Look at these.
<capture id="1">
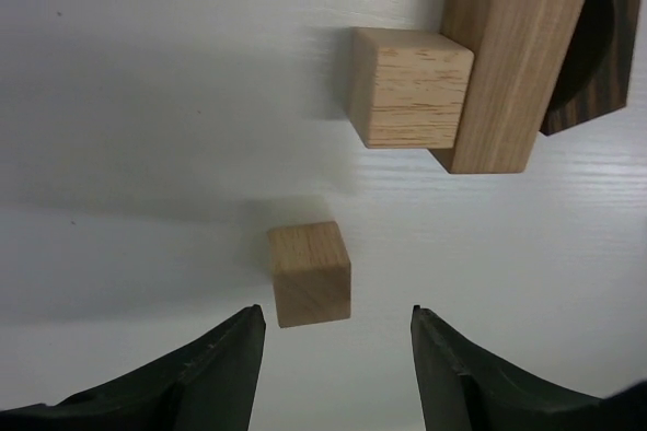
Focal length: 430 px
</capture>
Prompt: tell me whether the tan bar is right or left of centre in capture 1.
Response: Right

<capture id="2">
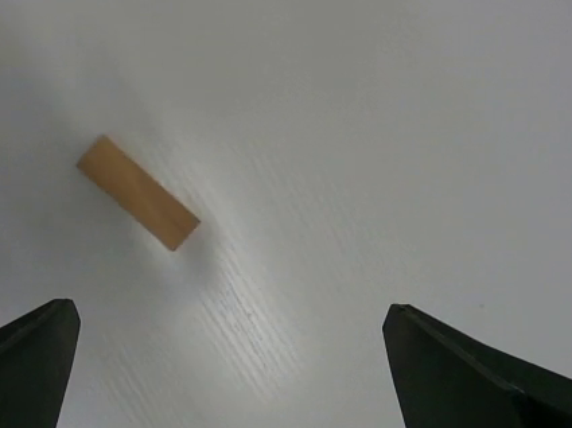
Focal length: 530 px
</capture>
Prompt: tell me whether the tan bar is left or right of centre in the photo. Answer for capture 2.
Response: Left

